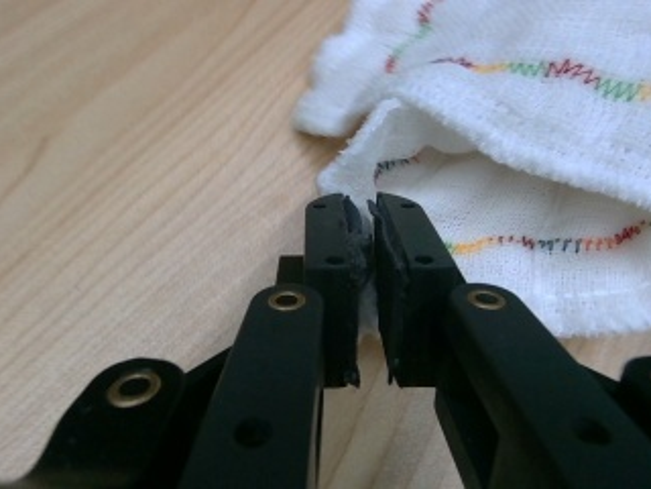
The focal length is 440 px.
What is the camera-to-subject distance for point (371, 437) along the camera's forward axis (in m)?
0.11

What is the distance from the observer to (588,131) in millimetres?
95

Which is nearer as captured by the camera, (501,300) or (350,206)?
(501,300)

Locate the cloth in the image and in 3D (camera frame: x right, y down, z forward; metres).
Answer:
(426, 143), at (0.025, -0.025, 0.108)

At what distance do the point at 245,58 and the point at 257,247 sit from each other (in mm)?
80

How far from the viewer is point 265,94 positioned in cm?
15.9

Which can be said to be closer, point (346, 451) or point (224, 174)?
point (346, 451)

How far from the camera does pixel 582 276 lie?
0.316 ft

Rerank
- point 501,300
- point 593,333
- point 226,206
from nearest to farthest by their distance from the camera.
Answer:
point 501,300 → point 593,333 → point 226,206

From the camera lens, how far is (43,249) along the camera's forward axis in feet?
0.43

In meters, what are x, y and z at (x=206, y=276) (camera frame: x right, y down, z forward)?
(-0.034, 0.009, 0.127)

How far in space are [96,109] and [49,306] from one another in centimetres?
7.2

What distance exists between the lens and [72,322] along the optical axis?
0.12m

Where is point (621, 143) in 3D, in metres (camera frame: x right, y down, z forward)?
(0.063, -0.022, 0.093)

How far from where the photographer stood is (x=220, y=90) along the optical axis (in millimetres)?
159

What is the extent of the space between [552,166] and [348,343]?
56 millimetres

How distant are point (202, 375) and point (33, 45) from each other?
0.546 ft

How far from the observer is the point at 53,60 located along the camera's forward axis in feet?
0.54
